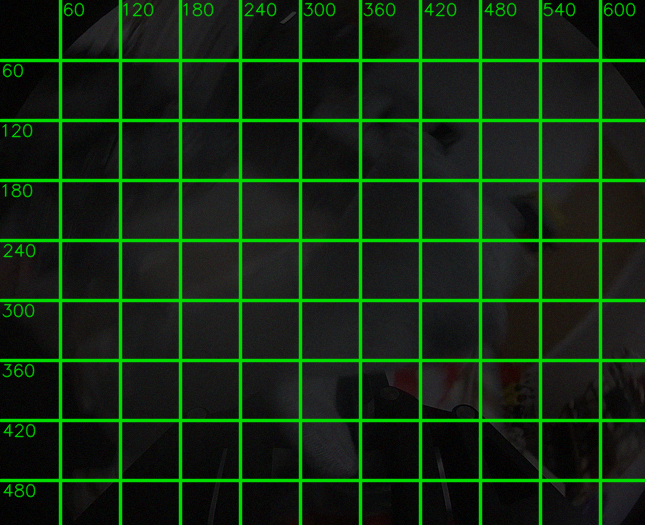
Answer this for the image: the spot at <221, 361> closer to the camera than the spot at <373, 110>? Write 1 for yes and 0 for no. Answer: 1
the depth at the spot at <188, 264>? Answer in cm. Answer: 33.9
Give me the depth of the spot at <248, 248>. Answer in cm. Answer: 44.3
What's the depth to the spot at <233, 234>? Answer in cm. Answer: 45.0
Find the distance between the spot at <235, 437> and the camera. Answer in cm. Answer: 6.0
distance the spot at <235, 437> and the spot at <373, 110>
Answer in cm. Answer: 169.5
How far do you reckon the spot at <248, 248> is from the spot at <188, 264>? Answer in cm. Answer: 12.9
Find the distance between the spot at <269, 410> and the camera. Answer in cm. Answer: 7.6
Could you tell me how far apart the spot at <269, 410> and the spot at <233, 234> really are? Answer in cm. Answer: 42.8
